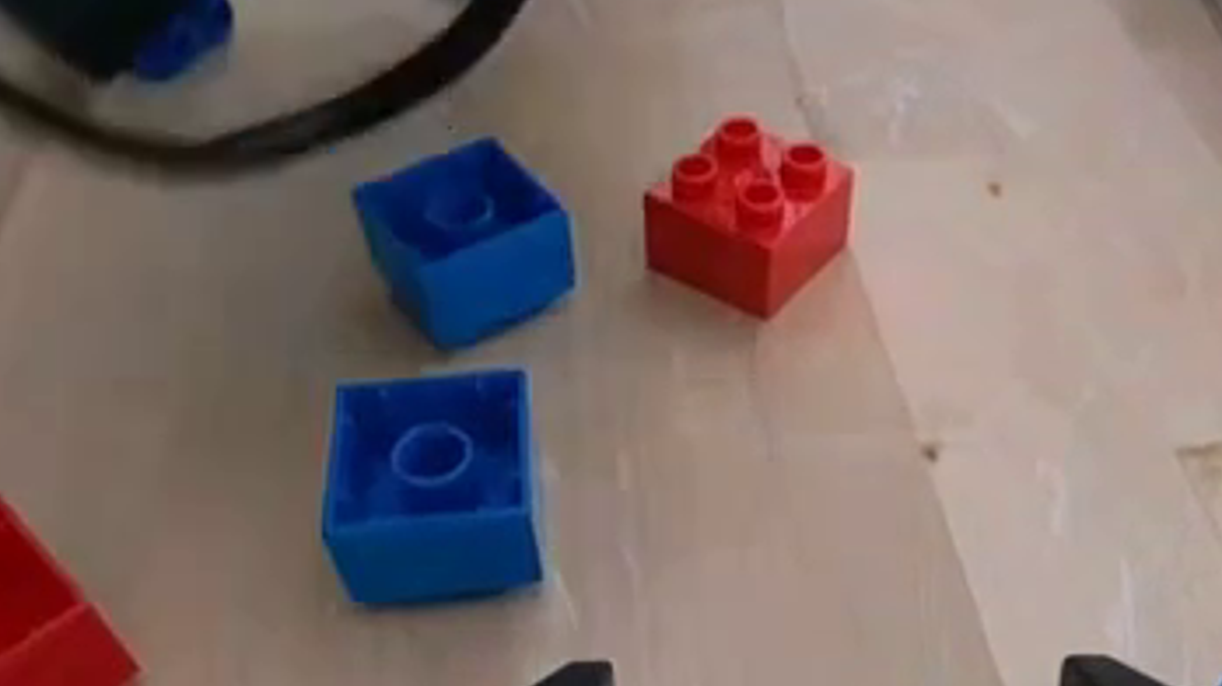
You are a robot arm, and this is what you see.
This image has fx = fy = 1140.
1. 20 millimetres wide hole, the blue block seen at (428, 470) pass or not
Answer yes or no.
No
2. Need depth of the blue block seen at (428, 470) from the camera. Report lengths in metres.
0.187
